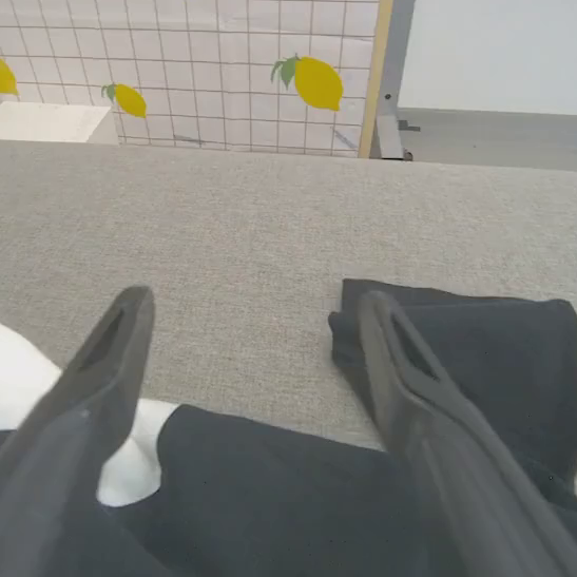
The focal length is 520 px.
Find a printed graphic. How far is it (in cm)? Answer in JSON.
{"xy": [304, 71], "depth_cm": 79.4}
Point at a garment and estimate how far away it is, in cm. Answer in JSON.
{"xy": [505, 343], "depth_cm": 22.7}
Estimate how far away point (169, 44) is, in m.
0.807
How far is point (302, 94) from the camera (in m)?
0.822
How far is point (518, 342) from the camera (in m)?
0.226
